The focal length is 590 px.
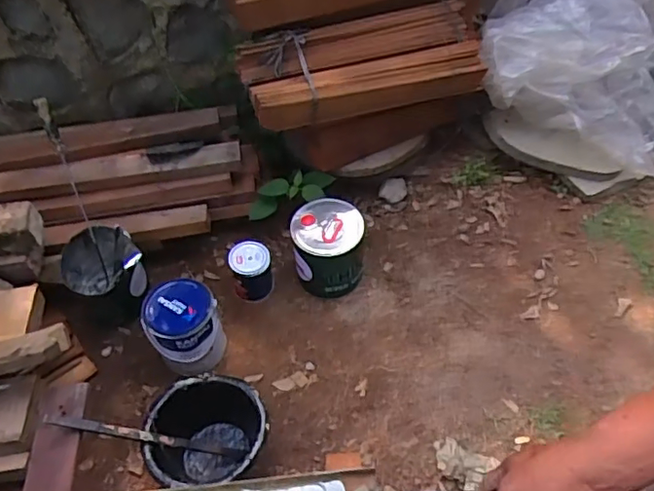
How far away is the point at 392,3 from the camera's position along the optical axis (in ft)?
5.04

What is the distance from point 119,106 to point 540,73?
1240mm

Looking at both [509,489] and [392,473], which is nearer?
[509,489]

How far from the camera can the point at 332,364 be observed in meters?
1.46

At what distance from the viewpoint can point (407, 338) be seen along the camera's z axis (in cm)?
149.9

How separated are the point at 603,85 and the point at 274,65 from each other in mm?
969

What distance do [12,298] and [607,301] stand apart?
1465 millimetres

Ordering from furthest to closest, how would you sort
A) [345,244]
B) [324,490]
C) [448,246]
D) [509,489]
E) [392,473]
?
[448,246] → [345,244] → [392,473] → [324,490] → [509,489]

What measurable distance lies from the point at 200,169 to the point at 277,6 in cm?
46.6

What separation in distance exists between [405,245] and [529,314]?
1.261 ft

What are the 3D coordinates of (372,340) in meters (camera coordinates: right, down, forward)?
(0.116, 0.243, 1.497)

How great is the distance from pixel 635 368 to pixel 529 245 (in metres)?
0.42

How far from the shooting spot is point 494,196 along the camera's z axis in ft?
5.77

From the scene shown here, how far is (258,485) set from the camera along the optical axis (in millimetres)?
1018

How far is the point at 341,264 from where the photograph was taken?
1.50 metres

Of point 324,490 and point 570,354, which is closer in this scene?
point 324,490

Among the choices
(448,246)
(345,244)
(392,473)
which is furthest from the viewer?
(448,246)

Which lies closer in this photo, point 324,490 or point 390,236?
point 324,490

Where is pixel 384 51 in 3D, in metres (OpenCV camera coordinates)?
(0.150, -0.504, 1.519)

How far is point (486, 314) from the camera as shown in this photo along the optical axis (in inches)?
60.60

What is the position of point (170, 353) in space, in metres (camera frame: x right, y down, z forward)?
(-0.366, 0.252, 1.371)

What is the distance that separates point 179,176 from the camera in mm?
1568

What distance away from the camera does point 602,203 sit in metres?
1.76
